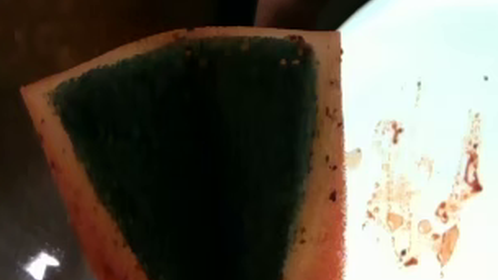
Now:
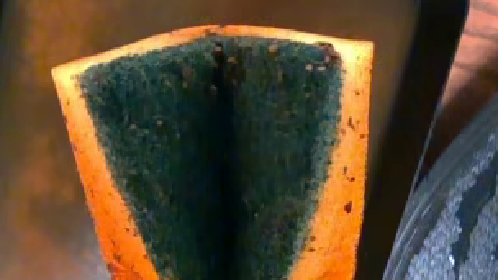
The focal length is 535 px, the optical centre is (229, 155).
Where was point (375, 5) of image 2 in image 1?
out of view
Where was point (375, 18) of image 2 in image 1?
out of view
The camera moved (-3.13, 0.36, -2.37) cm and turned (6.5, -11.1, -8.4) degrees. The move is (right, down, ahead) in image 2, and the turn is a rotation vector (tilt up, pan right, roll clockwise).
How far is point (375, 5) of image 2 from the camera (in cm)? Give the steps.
Same point in image 1: out of view, so can't triangulate
Depth ≈ 22.4 cm
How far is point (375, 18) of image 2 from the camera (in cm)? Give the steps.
Same point in image 1: out of view, so can't triangulate
Depth ≈ 22.5 cm
